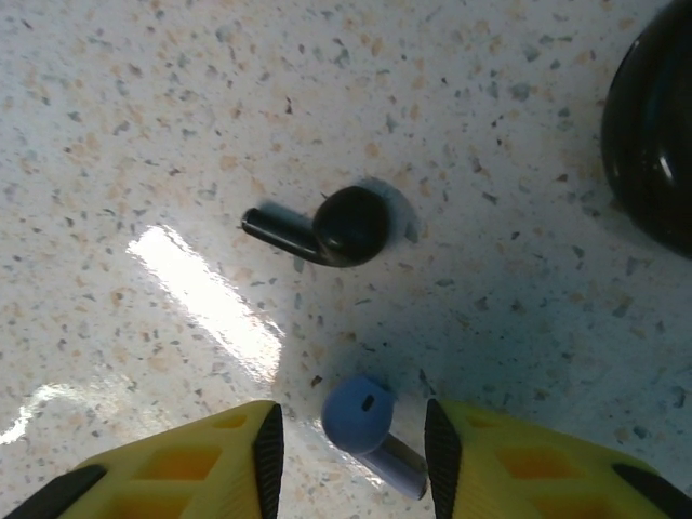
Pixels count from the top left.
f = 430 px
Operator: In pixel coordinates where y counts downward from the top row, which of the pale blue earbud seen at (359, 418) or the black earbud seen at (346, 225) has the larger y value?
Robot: The pale blue earbud.
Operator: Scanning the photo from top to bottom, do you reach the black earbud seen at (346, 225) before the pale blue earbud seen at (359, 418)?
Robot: Yes.
